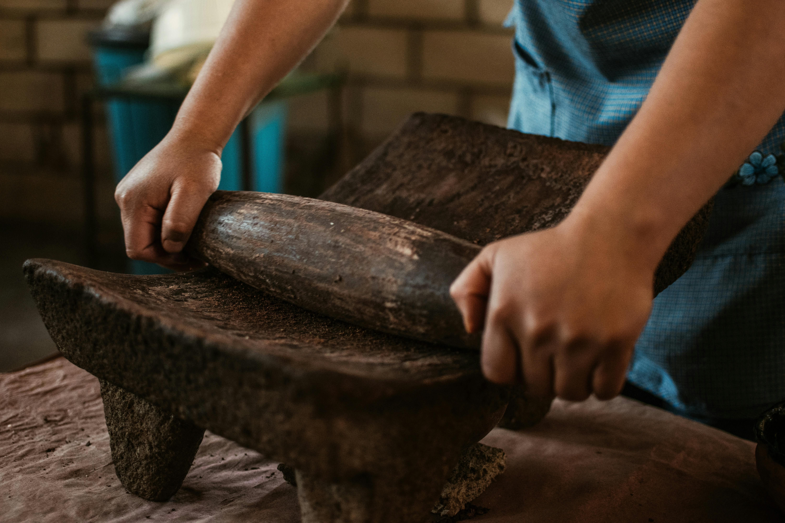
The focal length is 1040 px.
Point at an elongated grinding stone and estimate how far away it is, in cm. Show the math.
Pixel: (340, 261)
Endpoints: (198, 219), (479, 339)
Apparent size = sqrt((479 - 198)^2 + (339 - 219)^2) = 306 px
Actual size: about 24.0 cm
Distance = focal length * actual size / apparent size = 1040 * 24.0 / 306 = 81.6 cm
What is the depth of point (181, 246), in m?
0.903
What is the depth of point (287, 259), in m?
0.831
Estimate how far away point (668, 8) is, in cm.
92.5
